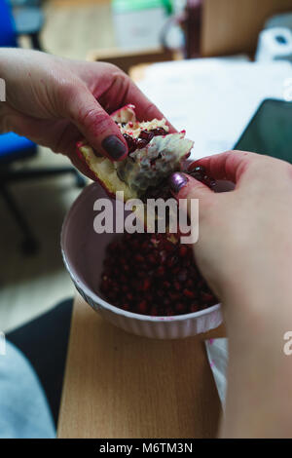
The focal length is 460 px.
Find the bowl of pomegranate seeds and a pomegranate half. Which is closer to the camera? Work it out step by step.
Bowl of pomegranate seeds: at (135, 275), depth ≈ 39.6 cm
Pomegranate half: at (140, 156), depth ≈ 35.8 cm
Depths: 35.8 < 39.6
Closer: pomegranate half
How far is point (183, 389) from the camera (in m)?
0.36
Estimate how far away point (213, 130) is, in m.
0.53
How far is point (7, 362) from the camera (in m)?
0.45
